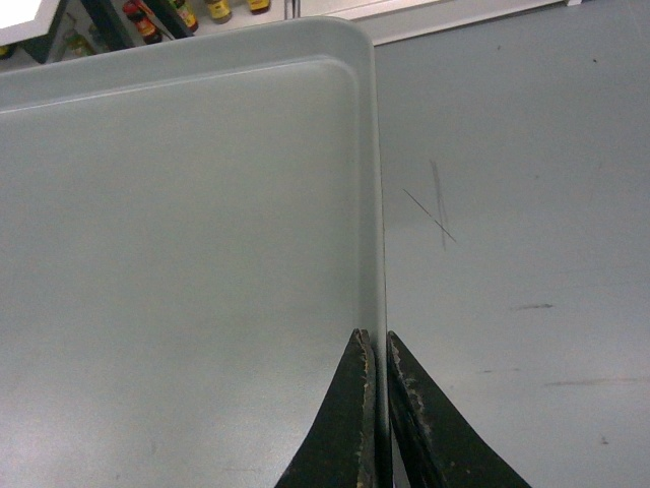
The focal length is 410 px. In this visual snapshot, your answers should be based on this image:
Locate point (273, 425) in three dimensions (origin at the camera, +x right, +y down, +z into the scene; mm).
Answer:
(-15, 45, 102)

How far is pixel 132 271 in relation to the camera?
136 mm

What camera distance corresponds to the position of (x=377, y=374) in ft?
0.310

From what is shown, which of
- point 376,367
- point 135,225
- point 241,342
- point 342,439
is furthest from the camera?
point 135,225

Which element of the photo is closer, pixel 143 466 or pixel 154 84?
pixel 143 466

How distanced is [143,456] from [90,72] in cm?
16.4

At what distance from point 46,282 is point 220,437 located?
8.9 centimetres

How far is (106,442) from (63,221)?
0.091 meters

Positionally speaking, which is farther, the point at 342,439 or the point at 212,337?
the point at 212,337

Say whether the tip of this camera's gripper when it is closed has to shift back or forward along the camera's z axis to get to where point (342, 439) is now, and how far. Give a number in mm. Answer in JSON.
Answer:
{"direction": "back", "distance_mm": 36}

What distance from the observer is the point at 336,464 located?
6.1 centimetres

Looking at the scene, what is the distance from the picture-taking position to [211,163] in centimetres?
15.6

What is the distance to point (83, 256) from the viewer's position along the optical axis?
0.473ft

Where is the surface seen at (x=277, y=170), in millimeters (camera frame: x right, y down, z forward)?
(-20, -28, 147)

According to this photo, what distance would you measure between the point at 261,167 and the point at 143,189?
1.87 inches

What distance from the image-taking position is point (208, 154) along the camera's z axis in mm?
158

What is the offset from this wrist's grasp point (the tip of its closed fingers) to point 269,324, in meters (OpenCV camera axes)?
(-0.027, -0.001, 0.015)

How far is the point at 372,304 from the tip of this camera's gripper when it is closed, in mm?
9

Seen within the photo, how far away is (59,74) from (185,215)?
10.4cm

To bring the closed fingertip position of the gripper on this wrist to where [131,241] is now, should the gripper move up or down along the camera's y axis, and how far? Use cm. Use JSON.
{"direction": "up", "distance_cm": 2.5}

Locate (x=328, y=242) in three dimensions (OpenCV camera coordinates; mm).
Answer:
(-1, -2, 127)

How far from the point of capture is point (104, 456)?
0.105 metres

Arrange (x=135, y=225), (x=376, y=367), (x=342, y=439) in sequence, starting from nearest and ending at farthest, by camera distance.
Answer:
(x=342, y=439)
(x=376, y=367)
(x=135, y=225)

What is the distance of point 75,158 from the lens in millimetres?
172

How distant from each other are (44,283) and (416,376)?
0.436 feet

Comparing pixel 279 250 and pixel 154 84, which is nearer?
pixel 279 250

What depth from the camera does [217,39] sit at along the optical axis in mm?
165
